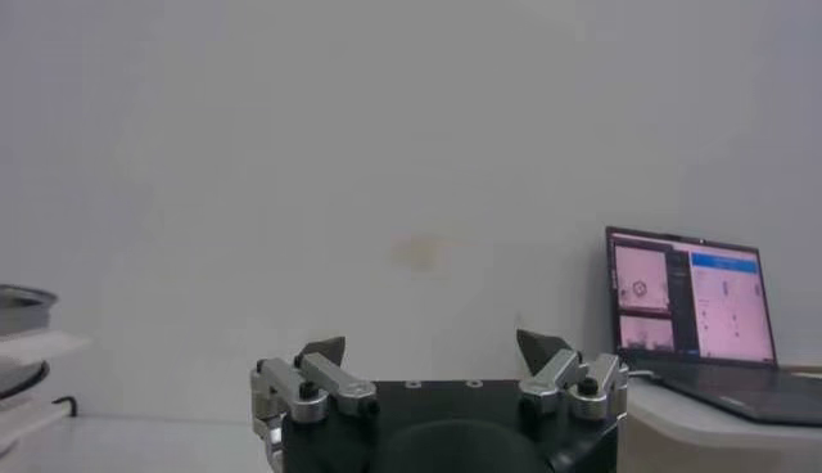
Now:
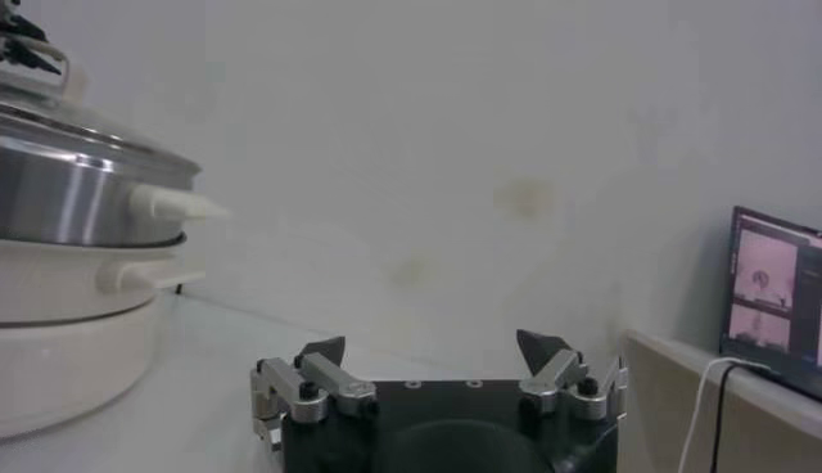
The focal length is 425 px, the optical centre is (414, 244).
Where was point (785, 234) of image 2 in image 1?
[652, 244]
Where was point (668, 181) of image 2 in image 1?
[545, 214]
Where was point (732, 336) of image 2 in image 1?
[625, 345]
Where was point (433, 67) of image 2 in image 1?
[310, 145]
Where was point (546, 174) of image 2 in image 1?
[434, 226]
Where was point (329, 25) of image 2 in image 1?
[202, 120]
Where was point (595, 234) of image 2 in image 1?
[490, 274]
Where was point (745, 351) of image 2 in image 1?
[638, 358]
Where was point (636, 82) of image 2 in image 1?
[499, 132]
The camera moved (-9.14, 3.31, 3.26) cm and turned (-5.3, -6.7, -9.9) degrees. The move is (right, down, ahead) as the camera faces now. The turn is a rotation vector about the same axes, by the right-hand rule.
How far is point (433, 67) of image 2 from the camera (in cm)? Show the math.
In image 1: (310, 145)
Lens distortion: small
Corrected for the turn = (310, 145) rotated by (5.3, 6.7, 9.9) degrees = (381, 93)
Disparity in x = 381 - 433 = -52 px
Pixels from centre = 381 - 414 = -33 px
Depth = (focal length · move right - pixels from centre · move ahead) / disparity = (425 · (-9.14) - (-33) · 3.26) / (-52) = (-3884.5 - (-107.58)) / (-52) = -3776.92 / (-52) = 72.6 cm
